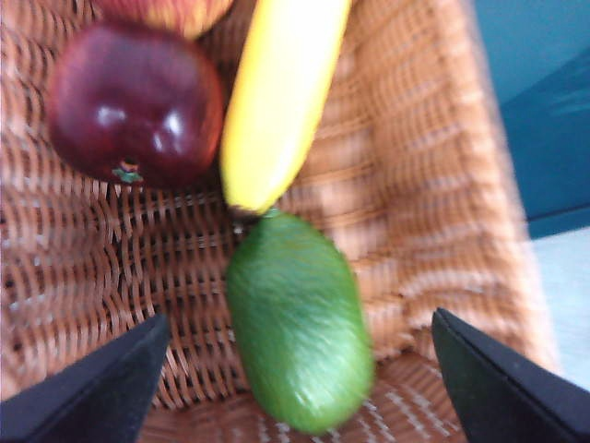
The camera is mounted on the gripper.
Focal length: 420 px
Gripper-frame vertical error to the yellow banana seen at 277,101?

Shift 5.7 cm up.

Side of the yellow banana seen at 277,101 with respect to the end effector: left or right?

I'm going with left.

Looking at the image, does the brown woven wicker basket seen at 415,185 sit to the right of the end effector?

yep

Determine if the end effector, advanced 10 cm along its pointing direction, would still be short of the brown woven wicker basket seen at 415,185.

nope

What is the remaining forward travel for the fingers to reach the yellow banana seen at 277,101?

I'd say 7.1 cm.

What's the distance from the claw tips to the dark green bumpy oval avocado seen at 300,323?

I estimate 2.5 cm.

